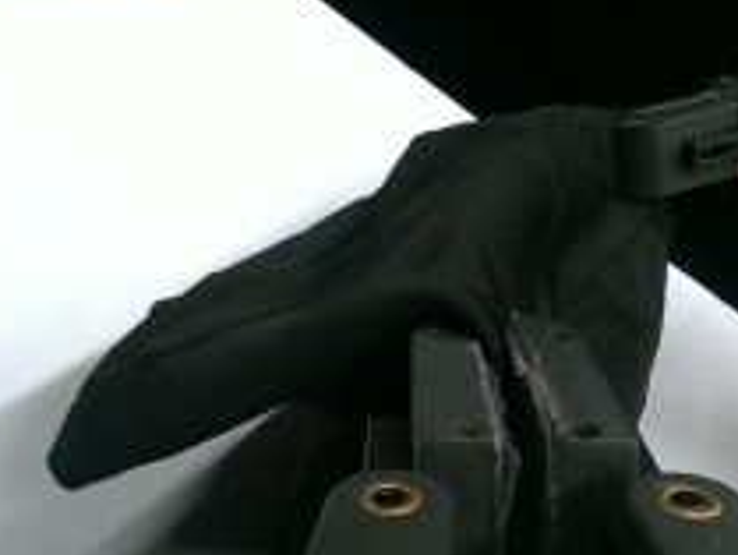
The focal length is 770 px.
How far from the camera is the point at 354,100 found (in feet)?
1.44

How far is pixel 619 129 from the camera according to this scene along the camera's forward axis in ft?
0.78

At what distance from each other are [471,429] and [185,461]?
0.530ft

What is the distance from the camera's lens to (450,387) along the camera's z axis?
9.4cm

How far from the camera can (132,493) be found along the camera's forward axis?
0.21 metres

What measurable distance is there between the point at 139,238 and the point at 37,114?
0.249 feet

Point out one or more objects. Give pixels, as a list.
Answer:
- black fabric [383,284]

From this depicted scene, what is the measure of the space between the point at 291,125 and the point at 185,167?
0.08 metres

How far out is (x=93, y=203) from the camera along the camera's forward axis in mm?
291

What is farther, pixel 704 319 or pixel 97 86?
pixel 704 319

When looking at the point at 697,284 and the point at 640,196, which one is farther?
the point at 697,284

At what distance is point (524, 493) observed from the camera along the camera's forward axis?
88mm

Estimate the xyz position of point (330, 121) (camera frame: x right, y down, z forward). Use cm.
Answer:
(-1.9, -8.1, 41.1)

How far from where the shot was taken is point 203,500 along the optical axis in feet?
0.73

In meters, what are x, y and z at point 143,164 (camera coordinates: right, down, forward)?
(-0.090, -0.045, 0.321)

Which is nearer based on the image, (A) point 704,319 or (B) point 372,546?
(B) point 372,546

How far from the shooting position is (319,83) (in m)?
0.44

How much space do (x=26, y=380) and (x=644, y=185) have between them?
7.54 inches
